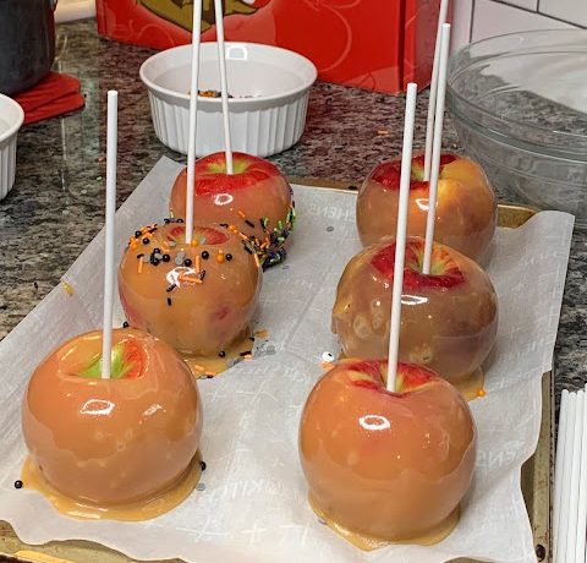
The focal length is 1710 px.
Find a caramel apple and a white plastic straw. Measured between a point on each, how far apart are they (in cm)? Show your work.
Caramel apple: at (113, 424), depth ≈ 73.4 cm
White plastic straw: at (401, 236), depth ≈ 71.6 cm
Difference in the image plane ≈ 14.6 cm
Depth difference = 73.4 − 71.6 = 1.8 cm
Straight-line distance = √(difference in the image plane² + depth difference²) = √(14.6² + 1.8²) = 14.7 cm
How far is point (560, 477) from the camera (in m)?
0.76
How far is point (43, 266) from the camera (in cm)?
95.1
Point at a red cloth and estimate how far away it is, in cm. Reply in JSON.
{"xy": [51, 98], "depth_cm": 118.8}
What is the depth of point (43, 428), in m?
0.74
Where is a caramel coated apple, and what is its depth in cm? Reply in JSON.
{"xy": [388, 451], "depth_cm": 71.9}
